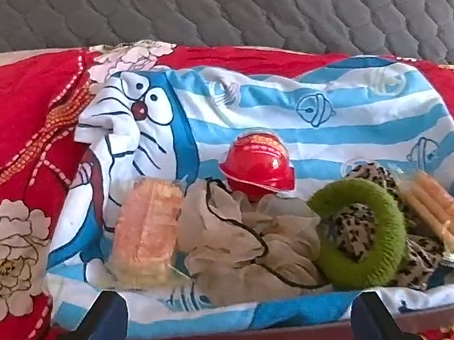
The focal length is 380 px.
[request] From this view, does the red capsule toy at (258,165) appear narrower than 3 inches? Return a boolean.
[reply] True
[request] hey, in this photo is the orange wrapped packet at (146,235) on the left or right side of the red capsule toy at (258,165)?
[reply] Left
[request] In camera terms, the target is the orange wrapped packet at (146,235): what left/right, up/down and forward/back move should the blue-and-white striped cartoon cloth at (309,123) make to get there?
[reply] 4.6 inches to the left, 3.5 inches down and 5.0 inches back
